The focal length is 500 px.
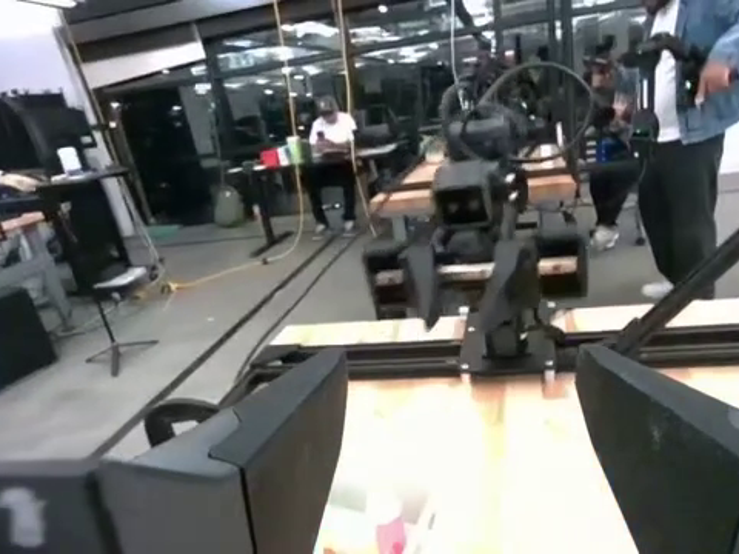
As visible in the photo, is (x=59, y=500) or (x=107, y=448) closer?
(x=59, y=500)

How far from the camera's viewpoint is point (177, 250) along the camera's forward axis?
16.278 feet

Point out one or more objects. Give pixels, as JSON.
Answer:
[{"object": "person", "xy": [696, 106]}]

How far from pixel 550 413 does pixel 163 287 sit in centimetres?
385.8

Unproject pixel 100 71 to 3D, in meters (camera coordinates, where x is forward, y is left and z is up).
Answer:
(4.907, 2.490, 1.919)

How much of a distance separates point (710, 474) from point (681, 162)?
2013 millimetres

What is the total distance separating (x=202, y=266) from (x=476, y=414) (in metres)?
4.024

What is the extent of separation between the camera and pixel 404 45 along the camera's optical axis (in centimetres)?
410.6

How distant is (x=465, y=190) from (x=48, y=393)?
2.995 metres

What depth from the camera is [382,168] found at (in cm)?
365.4

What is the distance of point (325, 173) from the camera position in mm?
3969

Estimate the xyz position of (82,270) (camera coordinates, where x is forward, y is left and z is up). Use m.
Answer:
(3.776, 2.044, 0.049)

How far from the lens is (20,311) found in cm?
298.6

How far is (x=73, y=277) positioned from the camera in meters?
3.885

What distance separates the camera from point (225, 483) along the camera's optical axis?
0.058 m

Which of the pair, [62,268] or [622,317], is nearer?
[622,317]

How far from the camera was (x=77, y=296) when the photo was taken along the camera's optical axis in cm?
391.8

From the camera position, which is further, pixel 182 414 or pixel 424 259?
pixel 182 414
